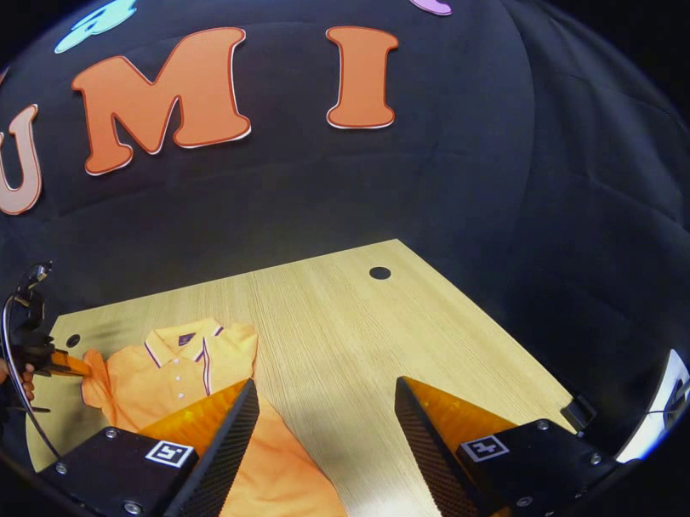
* **depth at the shirt at x=196, y=375:** 36.3 cm
* **Euclidean distance point x=380, y=244 to the shirt at x=196, y=375:** 60.7 cm
* **farther of point x=310, y=192 and point x=168, y=435:** point x=310, y=192
* **which farther point x=306, y=474 or point x=340, y=327:** point x=340, y=327
* **point x=152, y=235 distance to camera:** 49.8 cm
* **camera range to point x=316, y=120:** 48.9 cm
* **point x=380, y=244 z distance from camera:** 78.6 cm
* **distance from point x=340, y=327 to point x=152, y=235:** 46.8 cm
